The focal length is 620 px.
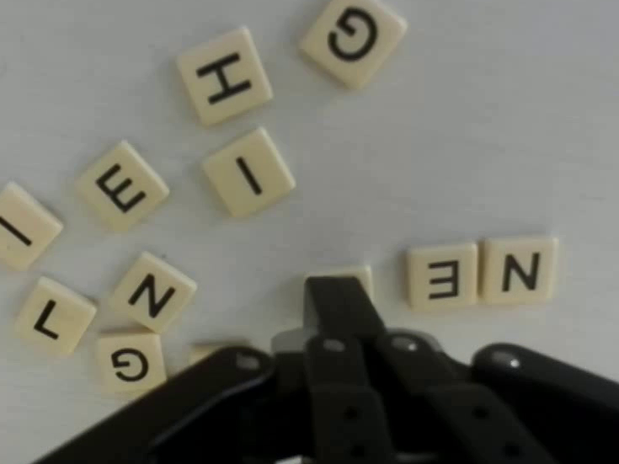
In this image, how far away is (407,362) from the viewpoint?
0.409 feet

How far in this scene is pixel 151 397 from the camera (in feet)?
0.349

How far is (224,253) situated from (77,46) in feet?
0.215

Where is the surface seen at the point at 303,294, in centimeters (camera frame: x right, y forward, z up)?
(-0.2, 16.8, -1.7)

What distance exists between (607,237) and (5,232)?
0.534 ft

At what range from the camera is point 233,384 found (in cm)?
11.2

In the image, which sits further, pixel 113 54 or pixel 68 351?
pixel 68 351

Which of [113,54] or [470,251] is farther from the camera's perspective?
[470,251]

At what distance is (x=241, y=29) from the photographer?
0.476 ft

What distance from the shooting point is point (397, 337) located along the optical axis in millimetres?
133

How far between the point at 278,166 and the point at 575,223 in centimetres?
8.2

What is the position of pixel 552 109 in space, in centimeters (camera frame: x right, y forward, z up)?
(6.0, 16.5, 3.1)

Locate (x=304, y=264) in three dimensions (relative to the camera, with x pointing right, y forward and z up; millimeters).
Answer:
(-2, 174, -9)

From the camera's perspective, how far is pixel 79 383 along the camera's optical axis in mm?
180

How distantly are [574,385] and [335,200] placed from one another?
2.87 inches

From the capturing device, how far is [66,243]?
16.3 cm

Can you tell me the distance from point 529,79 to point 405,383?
0.087m

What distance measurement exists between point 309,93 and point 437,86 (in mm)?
32

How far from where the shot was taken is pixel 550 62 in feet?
0.526

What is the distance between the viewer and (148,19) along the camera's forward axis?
0.474 ft
